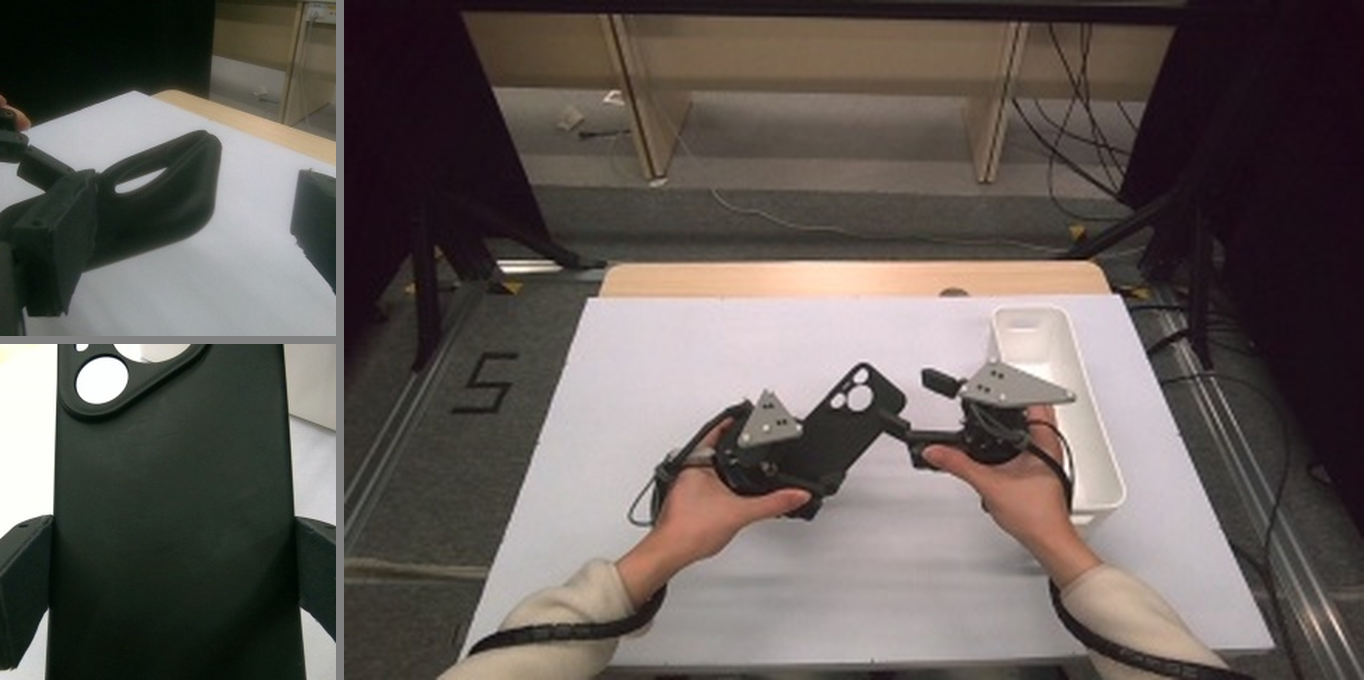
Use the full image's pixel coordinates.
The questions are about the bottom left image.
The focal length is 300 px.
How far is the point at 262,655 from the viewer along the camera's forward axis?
0.289ft

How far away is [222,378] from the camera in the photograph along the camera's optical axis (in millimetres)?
92

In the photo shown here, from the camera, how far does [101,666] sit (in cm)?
8.5

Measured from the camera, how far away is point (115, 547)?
87mm

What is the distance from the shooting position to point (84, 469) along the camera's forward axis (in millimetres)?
88

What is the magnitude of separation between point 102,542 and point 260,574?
0.047 m

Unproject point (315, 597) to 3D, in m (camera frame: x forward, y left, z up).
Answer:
(0.084, -0.039, -0.023)

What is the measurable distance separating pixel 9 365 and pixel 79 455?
0.328 meters

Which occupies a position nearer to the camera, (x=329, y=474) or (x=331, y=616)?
(x=331, y=616)

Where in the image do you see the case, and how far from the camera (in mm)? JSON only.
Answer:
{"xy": [172, 498], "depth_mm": 89}

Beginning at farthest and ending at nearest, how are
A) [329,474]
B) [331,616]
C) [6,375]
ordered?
[6,375] → [329,474] → [331,616]

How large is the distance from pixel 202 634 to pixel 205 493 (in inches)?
1.60

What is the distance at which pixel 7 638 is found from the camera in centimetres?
6.3

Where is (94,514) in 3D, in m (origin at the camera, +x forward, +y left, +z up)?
(0.088, 0.022, -0.001)

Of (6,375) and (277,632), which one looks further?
(6,375)

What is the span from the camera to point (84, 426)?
8.9 centimetres

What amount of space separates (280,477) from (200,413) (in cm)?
3.0

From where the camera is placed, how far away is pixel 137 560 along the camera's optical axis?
88 millimetres
